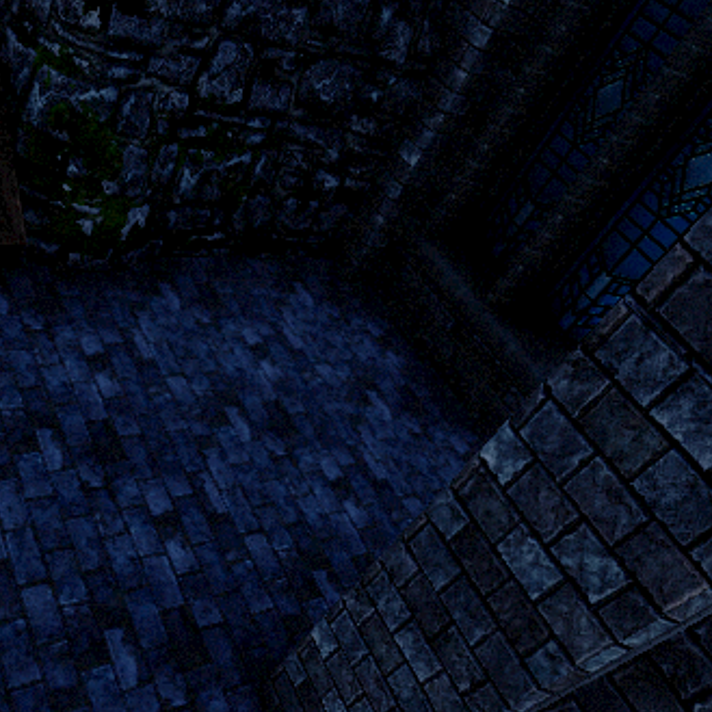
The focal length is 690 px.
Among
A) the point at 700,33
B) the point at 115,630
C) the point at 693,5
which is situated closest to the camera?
the point at 115,630

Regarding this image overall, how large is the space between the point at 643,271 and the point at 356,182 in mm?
2795

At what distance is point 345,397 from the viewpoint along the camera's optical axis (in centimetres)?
620

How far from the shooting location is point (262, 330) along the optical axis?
635 centimetres

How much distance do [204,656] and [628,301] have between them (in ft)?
9.93

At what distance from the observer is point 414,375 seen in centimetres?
693

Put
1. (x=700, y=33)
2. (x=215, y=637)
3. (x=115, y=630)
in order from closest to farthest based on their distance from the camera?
1. (x=115, y=630)
2. (x=215, y=637)
3. (x=700, y=33)

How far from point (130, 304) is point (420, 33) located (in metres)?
3.47

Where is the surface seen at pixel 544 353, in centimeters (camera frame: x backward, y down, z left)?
(-639, 2, -157)

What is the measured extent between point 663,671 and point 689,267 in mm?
1369

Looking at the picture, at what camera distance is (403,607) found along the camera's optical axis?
2.93 meters

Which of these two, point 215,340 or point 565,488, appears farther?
point 215,340

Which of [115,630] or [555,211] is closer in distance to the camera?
[115,630]

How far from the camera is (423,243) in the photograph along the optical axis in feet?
23.2

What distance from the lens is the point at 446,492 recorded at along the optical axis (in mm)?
2724

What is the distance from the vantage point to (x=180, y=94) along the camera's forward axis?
18.1 feet

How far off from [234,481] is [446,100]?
3940 mm

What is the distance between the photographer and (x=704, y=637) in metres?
2.36

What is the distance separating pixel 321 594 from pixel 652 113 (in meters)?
4.17

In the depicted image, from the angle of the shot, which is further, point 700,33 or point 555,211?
point 555,211

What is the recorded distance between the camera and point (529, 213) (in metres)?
6.76

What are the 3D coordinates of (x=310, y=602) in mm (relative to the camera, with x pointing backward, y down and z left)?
(-4469, 1646, 319)

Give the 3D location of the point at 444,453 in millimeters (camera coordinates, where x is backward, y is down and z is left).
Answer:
(-6271, 890, -736)
